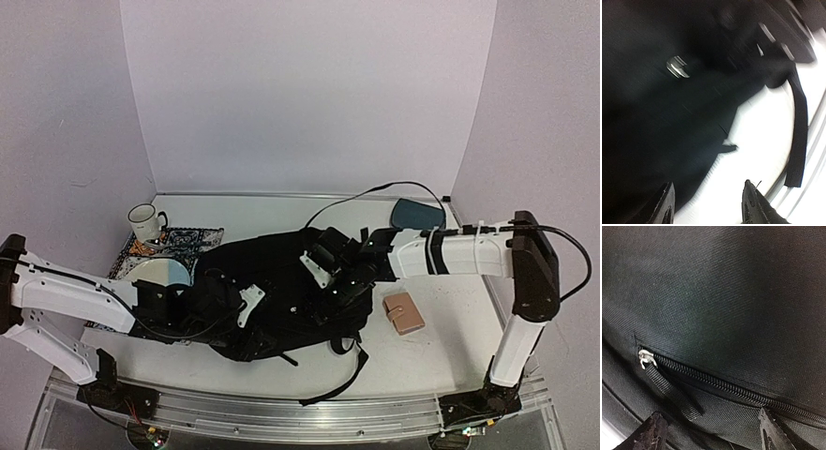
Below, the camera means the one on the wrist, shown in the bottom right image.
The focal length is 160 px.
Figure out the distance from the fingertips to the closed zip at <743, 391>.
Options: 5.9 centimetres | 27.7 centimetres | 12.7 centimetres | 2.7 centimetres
2.7 centimetres

